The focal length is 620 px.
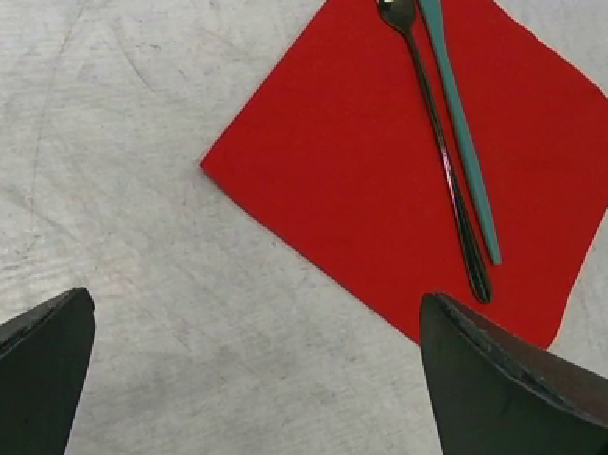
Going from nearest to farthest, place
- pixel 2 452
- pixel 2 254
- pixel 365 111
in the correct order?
pixel 2 452 → pixel 2 254 → pixel 365 111

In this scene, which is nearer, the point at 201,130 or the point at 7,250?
the point at 7,250

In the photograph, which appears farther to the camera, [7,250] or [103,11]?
[103,11]

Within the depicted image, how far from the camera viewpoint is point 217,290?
0.27 meters

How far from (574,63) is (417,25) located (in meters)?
0.11

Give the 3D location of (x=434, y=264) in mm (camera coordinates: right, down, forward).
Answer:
(66, 19, 314)

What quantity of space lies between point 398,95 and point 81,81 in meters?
0.16

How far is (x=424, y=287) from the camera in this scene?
12.18 inches

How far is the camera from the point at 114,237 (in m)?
0.26

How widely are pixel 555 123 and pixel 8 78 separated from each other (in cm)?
29.4

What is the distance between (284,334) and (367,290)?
0.05 metres

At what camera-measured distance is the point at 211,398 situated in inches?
10.27

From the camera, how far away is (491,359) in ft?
0.34

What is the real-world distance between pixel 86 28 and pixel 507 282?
244 mm

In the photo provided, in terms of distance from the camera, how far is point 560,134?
14.33 inches

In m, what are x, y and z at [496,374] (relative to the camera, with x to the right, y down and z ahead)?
(0.031, 0.023, 0.099)

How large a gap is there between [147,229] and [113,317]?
40 mm

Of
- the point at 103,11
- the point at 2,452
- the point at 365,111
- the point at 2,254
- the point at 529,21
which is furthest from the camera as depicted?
the point at 529,21

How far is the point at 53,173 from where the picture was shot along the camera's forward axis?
0.26m

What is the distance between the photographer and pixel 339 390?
0.28 m

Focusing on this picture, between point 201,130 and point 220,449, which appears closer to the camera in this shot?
point 220,449

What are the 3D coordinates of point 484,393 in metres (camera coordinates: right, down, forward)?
(0.031, 0.028, 0.105)

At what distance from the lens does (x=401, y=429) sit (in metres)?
0.29
